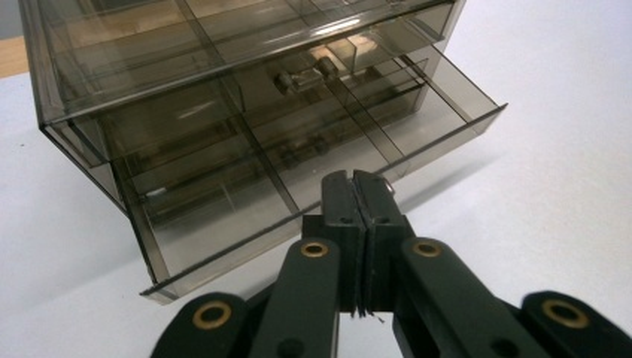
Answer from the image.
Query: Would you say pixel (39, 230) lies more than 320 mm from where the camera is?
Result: No.
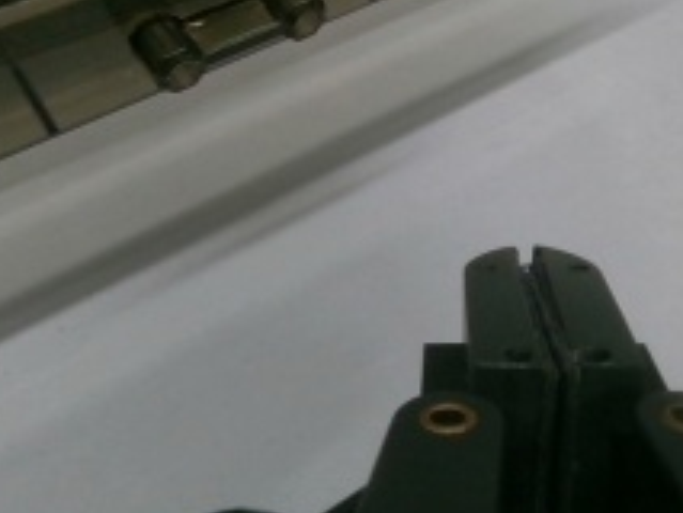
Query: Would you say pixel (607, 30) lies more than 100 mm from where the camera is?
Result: Yes.
